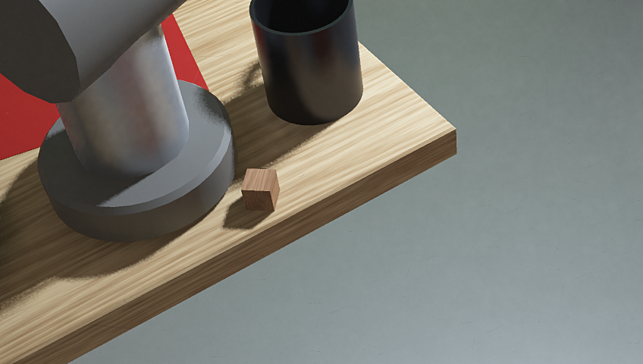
The surface at [315, 255] is it farther from camera than the surface at [89, 164]? Answer in JSON. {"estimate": true}
Could you estimate how far the surface at [283, 98] is from the camera? Report lengths in centimetres. Answer in JSON. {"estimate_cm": 73.1}
Estimate the camera's range to the block at [260, 189]. Report lengths in centimetres. Answer in JSON. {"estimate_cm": 67.4}
between the surface at [312, 74] and the surface at [321, 334] which is further from camera
Answer in JSON. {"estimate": "surface at [321, 334]"}
